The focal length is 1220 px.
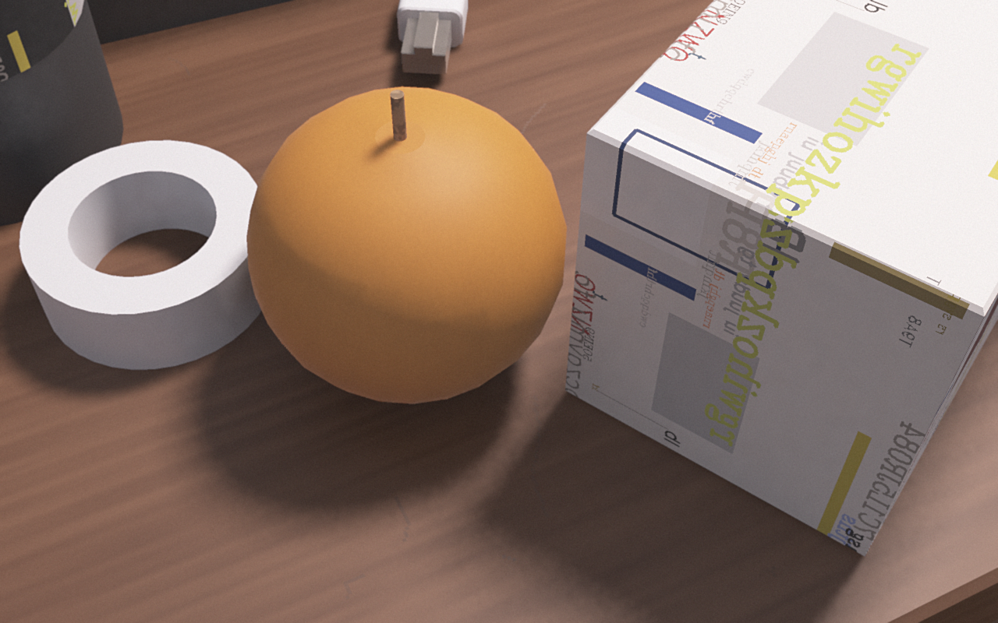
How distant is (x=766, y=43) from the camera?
0.22m

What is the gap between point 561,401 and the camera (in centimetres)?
25.9

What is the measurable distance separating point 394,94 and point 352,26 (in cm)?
13.2

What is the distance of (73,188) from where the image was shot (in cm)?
27.2

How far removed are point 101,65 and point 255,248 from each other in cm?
9.3

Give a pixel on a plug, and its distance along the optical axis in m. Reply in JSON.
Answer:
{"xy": [429, 33], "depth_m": 0.319}

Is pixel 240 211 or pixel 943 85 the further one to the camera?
pixel 240 211

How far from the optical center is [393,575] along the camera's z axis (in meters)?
0.23

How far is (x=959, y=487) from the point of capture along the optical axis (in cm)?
24.7

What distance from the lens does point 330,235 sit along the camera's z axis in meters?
0.22

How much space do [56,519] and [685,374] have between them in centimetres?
12.6

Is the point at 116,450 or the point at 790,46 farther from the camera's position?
the point at 116,450

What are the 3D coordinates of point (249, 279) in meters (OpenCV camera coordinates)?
(-0.054, -0.007, 0.264)

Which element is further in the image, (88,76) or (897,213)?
(88,76)

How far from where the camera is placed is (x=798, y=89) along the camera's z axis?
8.25 inches

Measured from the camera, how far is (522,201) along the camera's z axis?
8.93 inches

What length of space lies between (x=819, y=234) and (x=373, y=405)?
108mm

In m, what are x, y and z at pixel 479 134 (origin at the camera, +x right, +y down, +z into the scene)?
(-0.004, -0.033, 0.229)
